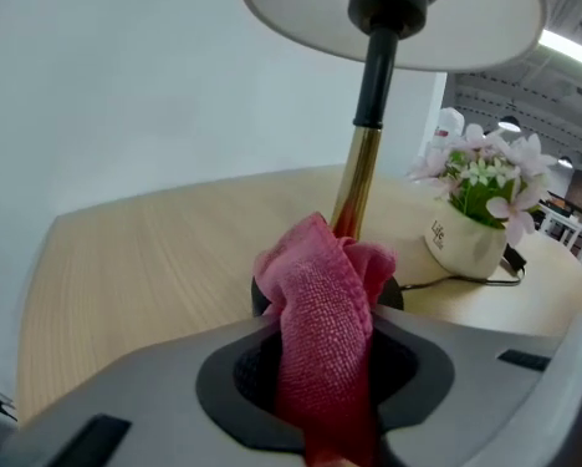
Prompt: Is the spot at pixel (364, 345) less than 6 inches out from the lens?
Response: yep

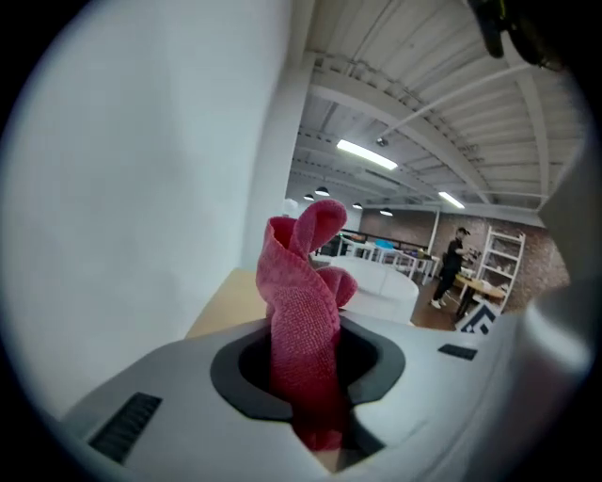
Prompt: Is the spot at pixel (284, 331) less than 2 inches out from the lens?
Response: nope

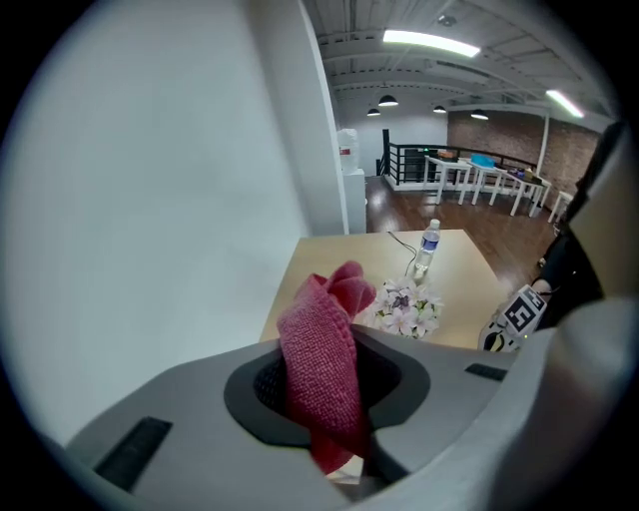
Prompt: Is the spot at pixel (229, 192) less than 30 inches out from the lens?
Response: yep

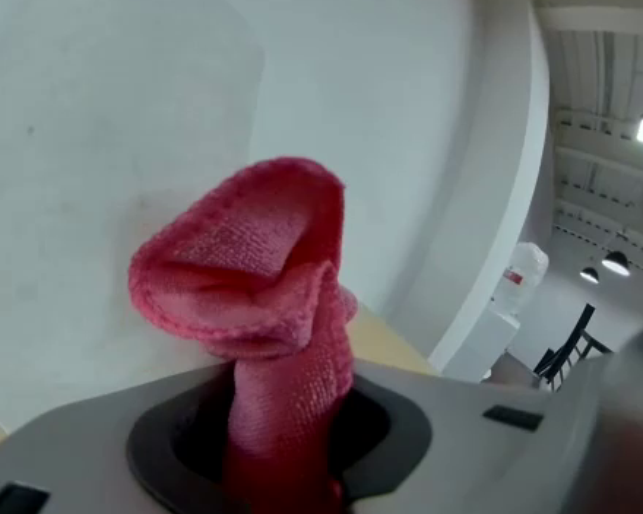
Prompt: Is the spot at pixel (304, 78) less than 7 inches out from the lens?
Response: nope

